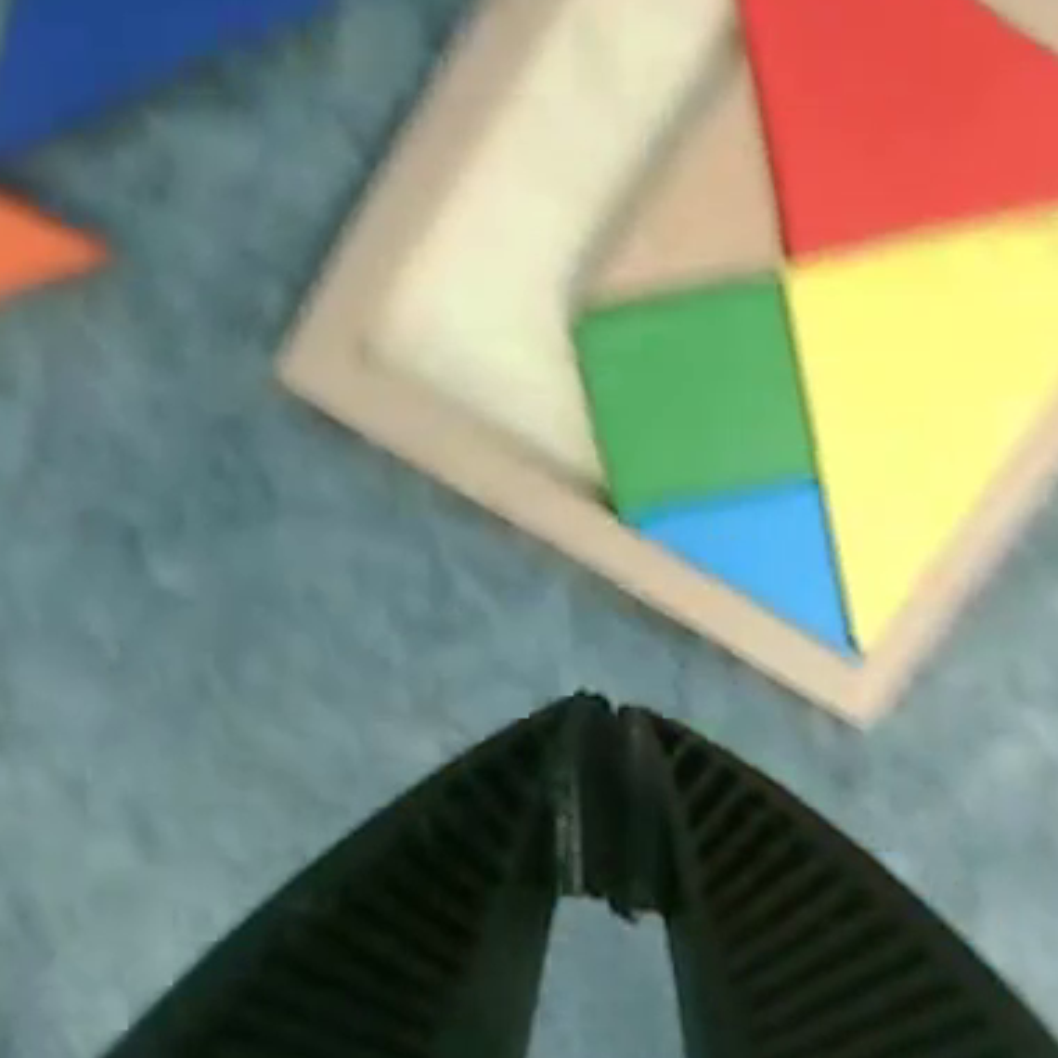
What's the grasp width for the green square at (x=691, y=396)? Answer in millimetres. 34 millimetres
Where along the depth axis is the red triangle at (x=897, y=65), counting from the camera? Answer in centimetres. 19.5 centimetres
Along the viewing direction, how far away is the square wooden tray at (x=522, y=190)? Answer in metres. 0.207 metres
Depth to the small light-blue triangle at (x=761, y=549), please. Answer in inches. 8.5 inches
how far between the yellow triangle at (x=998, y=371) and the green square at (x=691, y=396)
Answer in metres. 0.051 metres
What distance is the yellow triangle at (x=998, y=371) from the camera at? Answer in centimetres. 20.8 centimetres
